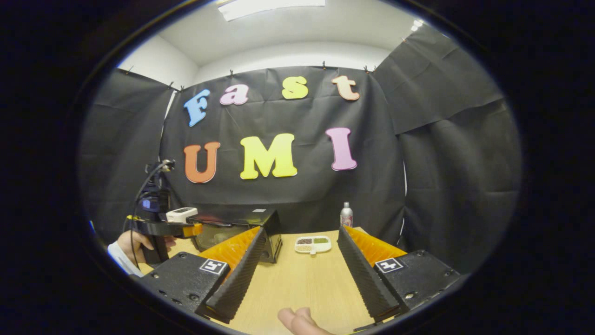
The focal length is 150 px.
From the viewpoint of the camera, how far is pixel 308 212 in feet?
2.87

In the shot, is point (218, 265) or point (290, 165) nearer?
point (218, 265)

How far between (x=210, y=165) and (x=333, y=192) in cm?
82.9

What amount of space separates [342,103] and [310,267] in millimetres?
1108

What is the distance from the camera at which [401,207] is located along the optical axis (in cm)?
84.6

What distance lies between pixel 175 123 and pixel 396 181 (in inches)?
70.17

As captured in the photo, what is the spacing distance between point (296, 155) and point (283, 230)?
540mm

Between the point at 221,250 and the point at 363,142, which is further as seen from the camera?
the point at 363,142

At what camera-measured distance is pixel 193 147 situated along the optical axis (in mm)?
872

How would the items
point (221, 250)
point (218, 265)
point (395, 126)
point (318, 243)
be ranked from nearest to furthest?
point (218, 265) → point (221, 250) → point (318, 243) → point (395, 126)

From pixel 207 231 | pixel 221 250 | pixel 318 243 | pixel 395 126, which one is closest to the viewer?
pixel 221 250

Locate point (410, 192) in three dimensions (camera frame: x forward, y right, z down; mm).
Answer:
(782, 746, 161)

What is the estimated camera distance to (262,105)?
0.95 metres

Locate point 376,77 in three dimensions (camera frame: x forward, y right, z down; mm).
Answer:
(899, 667, -912)

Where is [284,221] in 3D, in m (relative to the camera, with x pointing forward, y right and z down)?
(0.866, -0.089, 0.347)

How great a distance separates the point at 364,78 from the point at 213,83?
1.31 metres

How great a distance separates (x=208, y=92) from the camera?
0.92m

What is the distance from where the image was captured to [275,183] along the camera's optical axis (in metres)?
0.90

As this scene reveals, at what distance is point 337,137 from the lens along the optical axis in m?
0.92

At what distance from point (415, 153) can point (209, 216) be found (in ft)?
3.81

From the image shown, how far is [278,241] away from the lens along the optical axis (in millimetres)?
557

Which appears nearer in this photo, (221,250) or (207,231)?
(221,250)

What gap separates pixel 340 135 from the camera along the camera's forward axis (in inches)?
36.23
